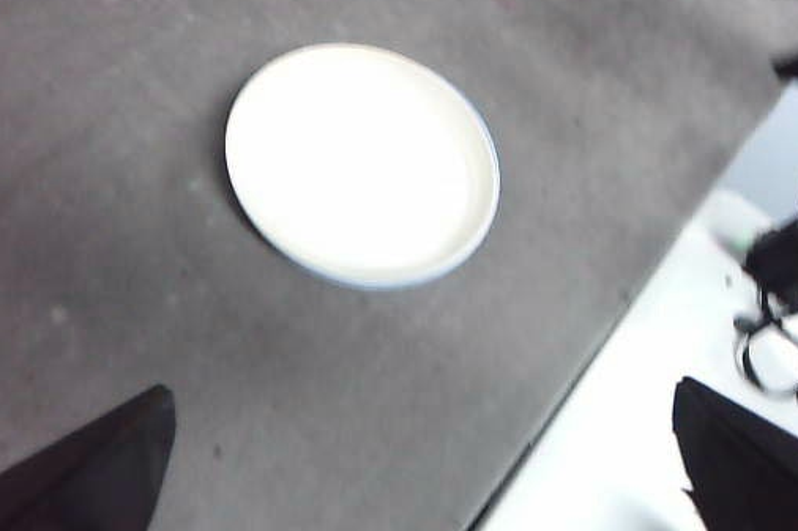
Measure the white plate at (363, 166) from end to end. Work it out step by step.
Physical size ≈ 20.5 cm
Endpoints: (235, 102), (487, 228)
Size in the image = sqrt((487 - 235)^2 + (228 - 102)^2) = 282 px
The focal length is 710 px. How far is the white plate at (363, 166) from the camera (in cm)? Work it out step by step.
Depth = focal length * physical size / size in the image = 710 * 20.5 / 282 = 51.6 cm
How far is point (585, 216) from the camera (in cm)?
58.8
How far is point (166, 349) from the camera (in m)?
0.467
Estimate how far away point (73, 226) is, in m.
0.486
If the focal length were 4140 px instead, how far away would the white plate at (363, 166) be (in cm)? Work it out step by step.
Depth = focal length * physical size / size in the image = 4140 * 20.5 / 282 = 301.0 cm
